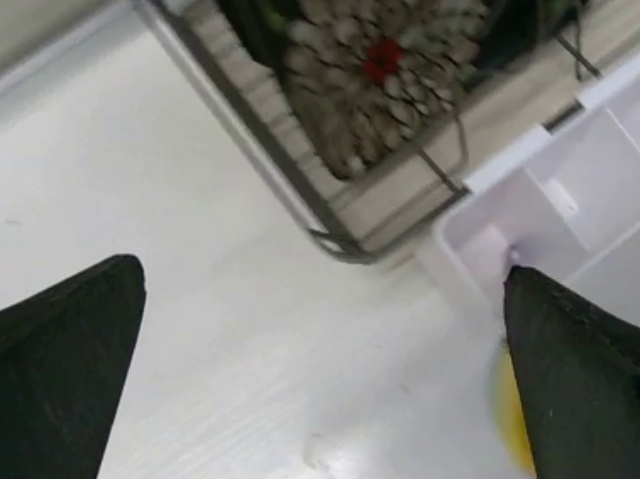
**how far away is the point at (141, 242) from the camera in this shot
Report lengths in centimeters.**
Its depth is about 44.2 cm.

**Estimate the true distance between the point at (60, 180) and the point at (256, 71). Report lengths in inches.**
About 6.3 in apart.

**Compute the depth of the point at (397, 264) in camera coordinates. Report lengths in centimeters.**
I'd estimate 41.4 cm.

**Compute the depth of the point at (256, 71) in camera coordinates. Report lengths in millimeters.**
About 418 mm.

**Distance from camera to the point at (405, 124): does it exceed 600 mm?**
nope

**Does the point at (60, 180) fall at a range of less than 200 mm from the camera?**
nope

